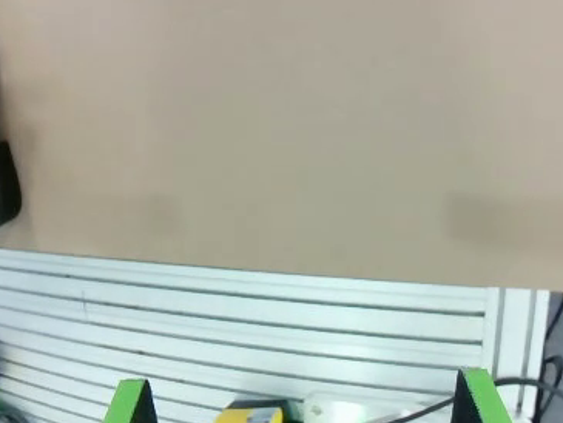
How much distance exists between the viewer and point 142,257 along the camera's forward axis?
0.46 meters

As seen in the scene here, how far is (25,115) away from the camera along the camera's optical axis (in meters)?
0.47

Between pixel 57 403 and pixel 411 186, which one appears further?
pixel 57 403

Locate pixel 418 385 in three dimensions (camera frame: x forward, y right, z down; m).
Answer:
(0.543, 0.140, 0.177)

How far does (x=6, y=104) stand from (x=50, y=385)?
449mm

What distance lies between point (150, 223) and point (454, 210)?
0.24 meters

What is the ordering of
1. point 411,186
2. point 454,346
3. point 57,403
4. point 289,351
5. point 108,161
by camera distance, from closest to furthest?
1. point 411,186
2. point 108,161
3. point 454,346
4. point 289,351
5. point 57,403

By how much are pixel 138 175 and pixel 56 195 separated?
95 millimetres

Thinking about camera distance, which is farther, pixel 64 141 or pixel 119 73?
pixel 64 141

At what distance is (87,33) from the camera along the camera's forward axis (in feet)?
1.41

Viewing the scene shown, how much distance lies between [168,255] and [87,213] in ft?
0.28

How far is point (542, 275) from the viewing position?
0.35m

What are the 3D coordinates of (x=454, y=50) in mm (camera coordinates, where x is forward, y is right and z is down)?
(340, 110, -104)

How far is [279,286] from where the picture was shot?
57.3 cm

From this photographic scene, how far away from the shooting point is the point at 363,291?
542 millimetres

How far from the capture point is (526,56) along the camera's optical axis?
1.066 feet

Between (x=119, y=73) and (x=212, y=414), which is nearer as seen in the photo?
(x=119, y=73)

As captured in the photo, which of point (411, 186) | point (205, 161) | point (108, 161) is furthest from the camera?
point (108, 161)

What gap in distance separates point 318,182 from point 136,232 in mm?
163

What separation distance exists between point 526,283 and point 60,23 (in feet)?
1.38

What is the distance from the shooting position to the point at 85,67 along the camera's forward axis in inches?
17.20

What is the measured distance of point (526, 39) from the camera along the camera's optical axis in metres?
0.32

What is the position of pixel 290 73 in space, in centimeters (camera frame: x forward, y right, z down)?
(38.1, 0.6, -9.6)
